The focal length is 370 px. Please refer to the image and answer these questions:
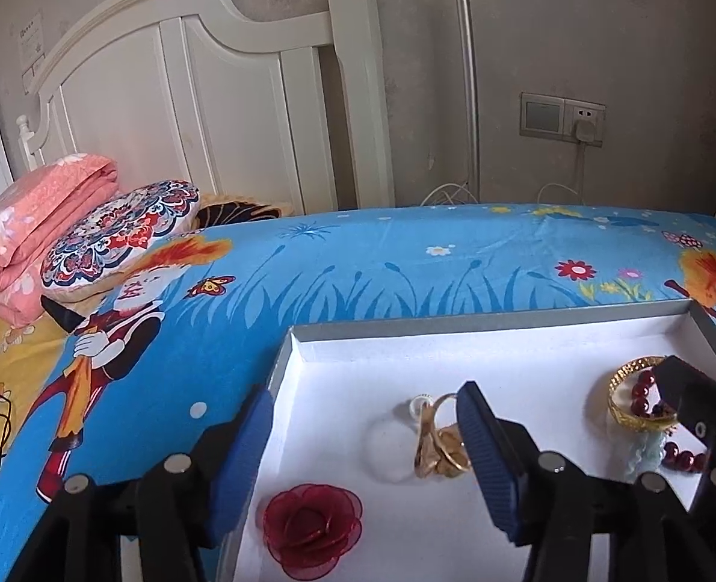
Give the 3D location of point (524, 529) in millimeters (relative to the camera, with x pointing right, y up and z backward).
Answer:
(35, -50, -61)

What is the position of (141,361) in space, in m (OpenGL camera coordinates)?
(-0.173, -0.055, -0.257)

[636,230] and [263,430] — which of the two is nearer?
[263,430]

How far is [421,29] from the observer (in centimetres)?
57.1

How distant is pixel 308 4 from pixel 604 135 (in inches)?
25.60

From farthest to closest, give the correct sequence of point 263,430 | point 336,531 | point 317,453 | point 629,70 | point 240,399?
point 629,70, point 240,399, point 317,453, point 336,531, point 263,430

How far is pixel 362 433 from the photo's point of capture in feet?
0.615

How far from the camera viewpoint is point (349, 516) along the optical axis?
13.6 centimetres

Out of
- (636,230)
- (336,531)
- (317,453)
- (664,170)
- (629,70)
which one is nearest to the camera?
(336,531)

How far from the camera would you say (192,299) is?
314 mm

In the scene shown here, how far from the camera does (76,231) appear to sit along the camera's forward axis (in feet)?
1.915

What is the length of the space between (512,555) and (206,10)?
3.165 ft

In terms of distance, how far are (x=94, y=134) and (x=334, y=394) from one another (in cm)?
120.4

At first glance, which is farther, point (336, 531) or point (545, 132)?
point (545, 132)

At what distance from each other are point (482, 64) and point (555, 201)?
0.317 m

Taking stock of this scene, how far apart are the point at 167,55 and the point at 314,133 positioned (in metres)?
0.449

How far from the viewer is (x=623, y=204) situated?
62.6 centimetres

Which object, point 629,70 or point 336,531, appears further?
point 629,70

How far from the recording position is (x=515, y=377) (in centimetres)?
20.0

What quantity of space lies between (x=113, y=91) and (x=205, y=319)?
957 millimetres

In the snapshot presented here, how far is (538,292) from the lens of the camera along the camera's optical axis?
10.70 inches

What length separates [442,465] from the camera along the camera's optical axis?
164mm

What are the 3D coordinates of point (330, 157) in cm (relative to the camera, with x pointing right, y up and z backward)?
(-5.9, 27.8, -74.3)
